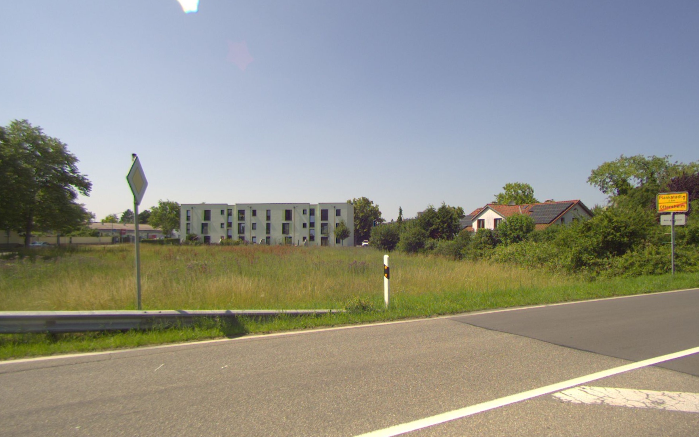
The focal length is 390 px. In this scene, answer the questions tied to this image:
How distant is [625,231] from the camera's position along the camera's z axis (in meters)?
20.3

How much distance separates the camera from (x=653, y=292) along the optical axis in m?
10.2

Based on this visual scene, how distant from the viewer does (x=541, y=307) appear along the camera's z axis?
27.7 ft

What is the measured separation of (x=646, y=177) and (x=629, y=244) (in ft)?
57.2

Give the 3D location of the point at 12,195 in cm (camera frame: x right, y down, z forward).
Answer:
(-3121, -204, 3705)

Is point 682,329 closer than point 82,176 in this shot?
Yes

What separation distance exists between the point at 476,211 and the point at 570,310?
49.5 m

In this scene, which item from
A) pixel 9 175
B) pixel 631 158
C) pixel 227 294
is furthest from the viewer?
pixel 9 175

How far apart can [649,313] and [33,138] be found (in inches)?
2302

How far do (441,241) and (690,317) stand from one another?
132ft

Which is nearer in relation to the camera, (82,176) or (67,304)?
(67,304)

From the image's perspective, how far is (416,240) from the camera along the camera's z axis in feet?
161

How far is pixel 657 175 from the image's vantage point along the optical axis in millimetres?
32285

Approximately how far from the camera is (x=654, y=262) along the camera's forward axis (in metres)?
17.8

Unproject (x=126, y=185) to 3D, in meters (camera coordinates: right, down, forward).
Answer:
(-3.65, -0.51, 6.51)

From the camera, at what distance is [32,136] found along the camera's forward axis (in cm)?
4691

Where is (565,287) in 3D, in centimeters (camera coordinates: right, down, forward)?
(635, 194, 1125)

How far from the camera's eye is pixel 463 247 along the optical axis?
3907 centimetres

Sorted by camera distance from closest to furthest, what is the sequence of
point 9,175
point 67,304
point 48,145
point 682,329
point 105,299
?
point 682,329 < point 67,304 < point 105,299 < point 9,175 < point 48,145

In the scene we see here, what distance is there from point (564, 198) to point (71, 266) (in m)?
50.2

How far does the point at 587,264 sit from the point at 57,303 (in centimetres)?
2354

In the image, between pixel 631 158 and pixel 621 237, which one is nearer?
pixel 621 237

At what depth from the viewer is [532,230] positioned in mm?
36005
